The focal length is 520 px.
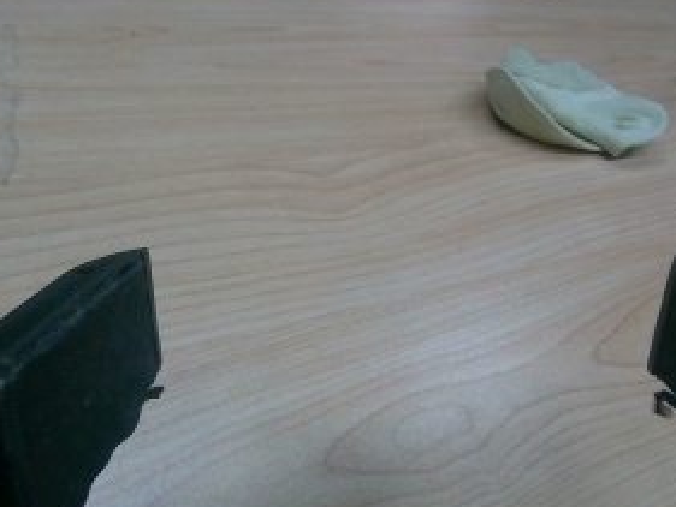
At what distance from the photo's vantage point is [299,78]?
0.962 feet

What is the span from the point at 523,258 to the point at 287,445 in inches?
4.70

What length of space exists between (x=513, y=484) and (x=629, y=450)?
3.9cm

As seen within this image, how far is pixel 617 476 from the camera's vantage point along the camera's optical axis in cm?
13.9

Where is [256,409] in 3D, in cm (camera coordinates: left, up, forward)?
(2.2, -4.2, 14.1)

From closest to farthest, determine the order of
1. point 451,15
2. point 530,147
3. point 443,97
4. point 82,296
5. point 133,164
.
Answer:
point 82,296, point 133,164, point 530,147, point 443,97, point 451,15

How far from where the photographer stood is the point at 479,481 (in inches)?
5.25

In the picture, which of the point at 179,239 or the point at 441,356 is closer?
the point at 441,356

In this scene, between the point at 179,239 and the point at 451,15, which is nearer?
the point at 179,239

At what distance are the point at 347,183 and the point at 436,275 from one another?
6.0cm

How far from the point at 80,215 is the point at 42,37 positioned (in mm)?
160

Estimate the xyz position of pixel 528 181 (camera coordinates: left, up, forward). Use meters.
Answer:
(-0.090, 0.034, 0.245)

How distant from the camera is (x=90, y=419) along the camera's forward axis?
0.070 m

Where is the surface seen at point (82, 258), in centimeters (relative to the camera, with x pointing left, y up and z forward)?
(8.3, -0.2, 17.3)

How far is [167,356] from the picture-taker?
0.150m

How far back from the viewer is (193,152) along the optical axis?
8.88 inches

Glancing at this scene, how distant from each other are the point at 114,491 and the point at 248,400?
3.8cm

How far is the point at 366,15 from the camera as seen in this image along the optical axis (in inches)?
15.20

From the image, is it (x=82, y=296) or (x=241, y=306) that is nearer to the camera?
(x=82, y=296)

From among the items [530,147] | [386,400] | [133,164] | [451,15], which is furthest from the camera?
[451,15]

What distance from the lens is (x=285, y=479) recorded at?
12.8cm

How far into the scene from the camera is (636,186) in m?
0.256

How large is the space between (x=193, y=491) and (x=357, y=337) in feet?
0.210
